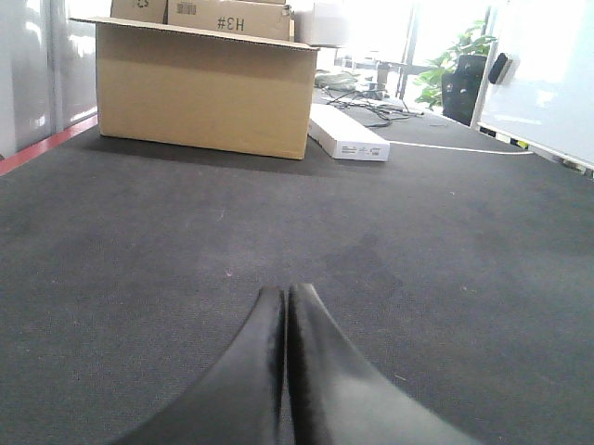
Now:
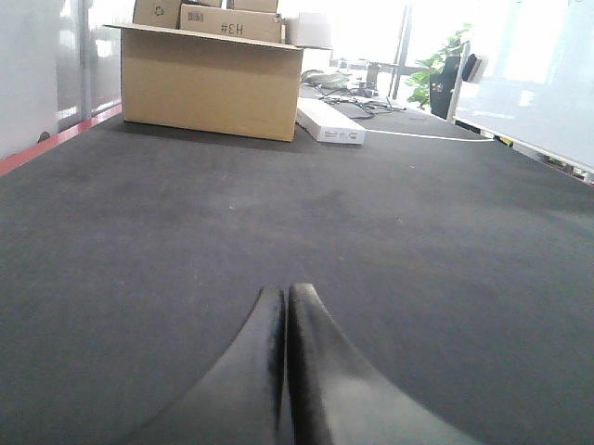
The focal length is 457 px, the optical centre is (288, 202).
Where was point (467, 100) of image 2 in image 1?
[494, 104]
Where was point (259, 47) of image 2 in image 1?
[265, 46]
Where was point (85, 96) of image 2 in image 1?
[55, 105]
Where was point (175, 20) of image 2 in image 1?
[162, 14]
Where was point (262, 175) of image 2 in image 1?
[269, 213]
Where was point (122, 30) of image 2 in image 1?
[97, 25]
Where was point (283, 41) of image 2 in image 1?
[292, 38]
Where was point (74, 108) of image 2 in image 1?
[43, 119]
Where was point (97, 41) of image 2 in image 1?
[72, 37]
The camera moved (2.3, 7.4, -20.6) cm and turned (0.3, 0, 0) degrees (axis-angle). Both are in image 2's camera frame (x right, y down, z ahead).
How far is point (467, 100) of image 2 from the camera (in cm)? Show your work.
Same point in image 1: (494, 104)
Lens distortion: small
With the camera's turn undone = (494, 104) rotated by (-0.3, 0, 0) degrees = (494, 107)
Shift in x = 494 − 467 = 27 px
Pixels from centre = 494 − 288 = 206 px
Depth = (focal length × move right − pixels from centre × move ahead) ÷ shift = (457 × 2.3 − 206 × (-20.6)) ÷ 27 = (1051.1 − (-4243.6)) ÷ 27 = 5294.7 ÷ 27 = 196.1 cm
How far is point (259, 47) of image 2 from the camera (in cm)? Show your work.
Same point in image 1: (265, 46)
Lens distortion: small
With the camera's turn undone = (265, 46) rotated by (-0.3, 0, 0) degrees = (265, 49)
Shift in x = 265 − 259 = 6 px, too small to triangulate
Estimated depth ≈ 112.6 cm
